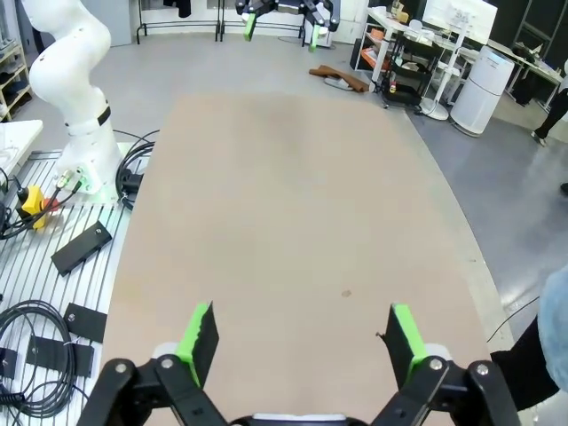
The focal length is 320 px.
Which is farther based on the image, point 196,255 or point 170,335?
point 196,255

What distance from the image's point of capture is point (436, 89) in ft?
9.521

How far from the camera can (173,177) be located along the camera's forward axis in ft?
1.906

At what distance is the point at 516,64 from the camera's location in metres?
3.699

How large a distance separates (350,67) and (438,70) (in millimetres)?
1001

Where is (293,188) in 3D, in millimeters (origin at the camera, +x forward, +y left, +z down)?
(598, -18, -61)

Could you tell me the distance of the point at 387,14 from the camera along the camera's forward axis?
102.04 inches

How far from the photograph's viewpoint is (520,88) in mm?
3839

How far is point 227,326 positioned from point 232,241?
0.142 meters

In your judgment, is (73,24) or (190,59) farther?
(190,59)

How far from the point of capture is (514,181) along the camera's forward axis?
2.374m

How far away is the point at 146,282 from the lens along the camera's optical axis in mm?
438

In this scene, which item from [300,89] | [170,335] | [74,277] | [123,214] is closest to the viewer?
[170,335]

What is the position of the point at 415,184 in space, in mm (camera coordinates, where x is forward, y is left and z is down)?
(654, -291, -81)

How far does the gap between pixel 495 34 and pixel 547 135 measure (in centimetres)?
191.6

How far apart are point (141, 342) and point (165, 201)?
259 millimetres

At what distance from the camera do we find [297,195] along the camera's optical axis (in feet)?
1.928

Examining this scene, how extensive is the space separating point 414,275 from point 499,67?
272.9cm

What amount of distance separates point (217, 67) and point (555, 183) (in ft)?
12.543

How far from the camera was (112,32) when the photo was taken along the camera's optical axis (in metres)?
2.883

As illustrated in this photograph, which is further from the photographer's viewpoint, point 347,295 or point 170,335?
point 347,295

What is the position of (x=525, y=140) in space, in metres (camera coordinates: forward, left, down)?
(3.025, -3.011, -0.996)

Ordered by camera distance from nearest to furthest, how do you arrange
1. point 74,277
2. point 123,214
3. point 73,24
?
point 73,24 < point 74,277 < point 123,214
